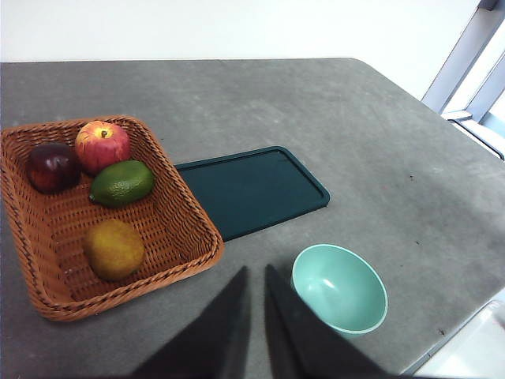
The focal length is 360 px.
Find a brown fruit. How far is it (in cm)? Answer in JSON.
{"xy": [114, 249], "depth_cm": 38.4}
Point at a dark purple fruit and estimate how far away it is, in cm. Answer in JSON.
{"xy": [52, 166], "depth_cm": 43.9}
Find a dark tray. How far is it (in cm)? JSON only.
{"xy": [250, 189], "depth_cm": 59.2}
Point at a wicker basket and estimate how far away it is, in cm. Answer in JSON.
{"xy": [186, 238], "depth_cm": 45.0}
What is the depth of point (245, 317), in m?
0.105
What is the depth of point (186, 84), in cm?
79.8
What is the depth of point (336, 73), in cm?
107.9
